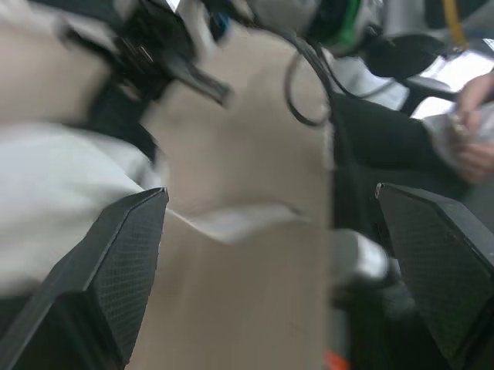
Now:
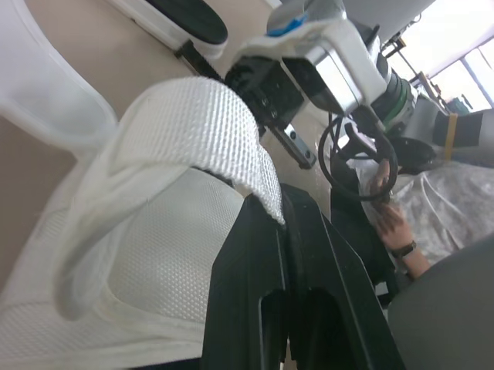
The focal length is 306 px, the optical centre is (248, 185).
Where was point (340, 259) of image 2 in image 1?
on the gripper
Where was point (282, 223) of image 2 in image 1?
moved
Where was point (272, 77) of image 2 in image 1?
[135, 17]
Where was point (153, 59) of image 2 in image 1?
[90, 67]
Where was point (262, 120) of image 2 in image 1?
[150, 68]
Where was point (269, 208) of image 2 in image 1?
moved
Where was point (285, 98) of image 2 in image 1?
[160, 34]
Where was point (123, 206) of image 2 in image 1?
moved
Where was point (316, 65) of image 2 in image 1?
out of view
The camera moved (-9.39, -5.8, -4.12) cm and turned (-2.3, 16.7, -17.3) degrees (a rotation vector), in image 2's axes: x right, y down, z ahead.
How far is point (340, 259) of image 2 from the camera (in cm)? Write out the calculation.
Match in image 1: it moves with the camera, so can't triangulate
Estimated depth ≈ 6.3 cm
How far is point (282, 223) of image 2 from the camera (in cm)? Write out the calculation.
Match in image 1: it moved, so can't triangulate
Estimated depth ≈ 7.1 cm
